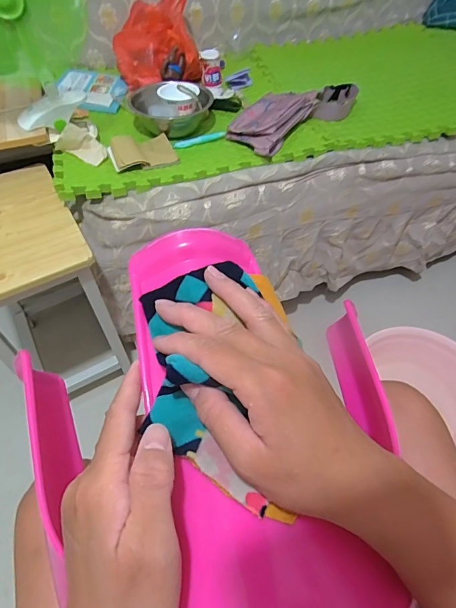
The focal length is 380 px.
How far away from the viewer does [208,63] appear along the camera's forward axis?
99.7cm

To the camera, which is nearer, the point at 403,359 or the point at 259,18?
the point at 403,359

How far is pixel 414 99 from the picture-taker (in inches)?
39.74

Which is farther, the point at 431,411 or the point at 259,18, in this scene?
the point at 259,18

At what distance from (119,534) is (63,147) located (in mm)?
813

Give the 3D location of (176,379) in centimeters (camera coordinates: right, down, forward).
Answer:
(-2.8, 4.1, 20.9)

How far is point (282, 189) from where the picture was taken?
0.808m

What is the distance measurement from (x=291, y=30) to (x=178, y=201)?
91.0 cm

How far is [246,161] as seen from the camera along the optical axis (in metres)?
0.799

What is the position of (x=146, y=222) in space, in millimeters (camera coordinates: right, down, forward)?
(-157, -158, 739)

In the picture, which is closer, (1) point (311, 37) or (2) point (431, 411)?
(2) point (431, 411)

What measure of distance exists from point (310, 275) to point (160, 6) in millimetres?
865

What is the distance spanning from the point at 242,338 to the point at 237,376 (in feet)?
0.093

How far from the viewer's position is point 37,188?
0.773 metres

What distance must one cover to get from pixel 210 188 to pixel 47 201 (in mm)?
318

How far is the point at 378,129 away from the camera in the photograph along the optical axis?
0.896 m

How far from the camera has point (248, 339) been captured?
0.711ft

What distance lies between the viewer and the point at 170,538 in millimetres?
172

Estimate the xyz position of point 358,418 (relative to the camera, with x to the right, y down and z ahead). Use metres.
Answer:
(0.154, 0.136, 0.454)

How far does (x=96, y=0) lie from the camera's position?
1017 millimetres

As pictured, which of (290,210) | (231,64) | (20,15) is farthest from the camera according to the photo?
(231,64)

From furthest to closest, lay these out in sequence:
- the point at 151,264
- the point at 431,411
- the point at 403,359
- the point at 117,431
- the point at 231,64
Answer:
the point at 231,64 > the point at 403,359 > the point at 431,411 > the point at 151,264 > the point at 117,431

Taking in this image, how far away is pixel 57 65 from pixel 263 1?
0.645 metres
